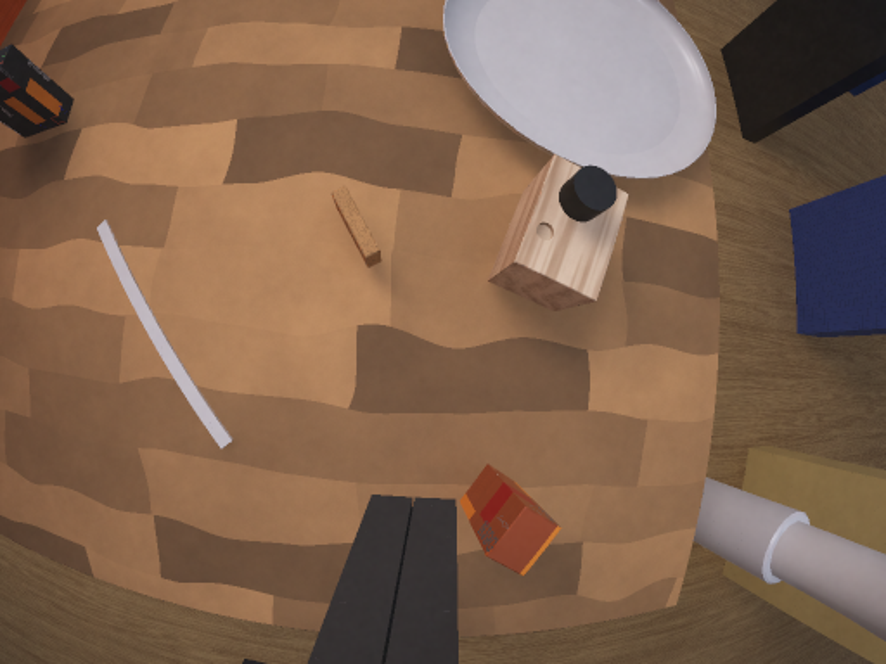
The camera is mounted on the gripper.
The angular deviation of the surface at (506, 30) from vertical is 90°.
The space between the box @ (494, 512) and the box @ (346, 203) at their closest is 166 mm.
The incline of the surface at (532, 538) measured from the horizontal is 0°.
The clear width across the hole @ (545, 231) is 11 mm.
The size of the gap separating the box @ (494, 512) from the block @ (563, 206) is 124 mm.
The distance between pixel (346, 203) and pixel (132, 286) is 188 mm.
